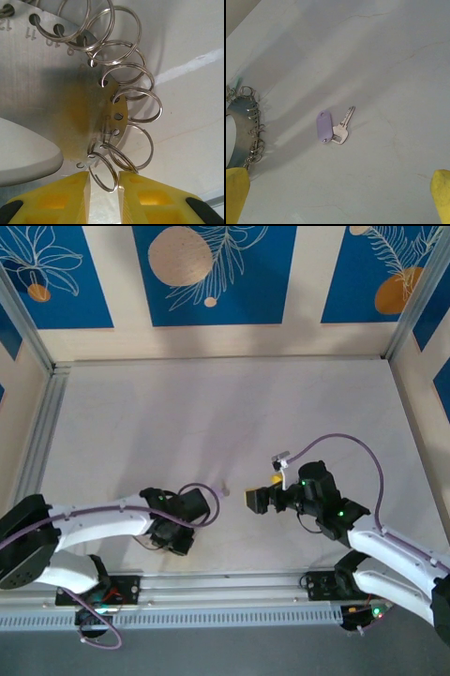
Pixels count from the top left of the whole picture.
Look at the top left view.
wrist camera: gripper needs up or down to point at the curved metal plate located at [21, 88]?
Up.
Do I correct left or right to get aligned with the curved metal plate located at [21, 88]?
Left.
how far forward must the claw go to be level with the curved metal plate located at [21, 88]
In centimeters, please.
1.1cm.
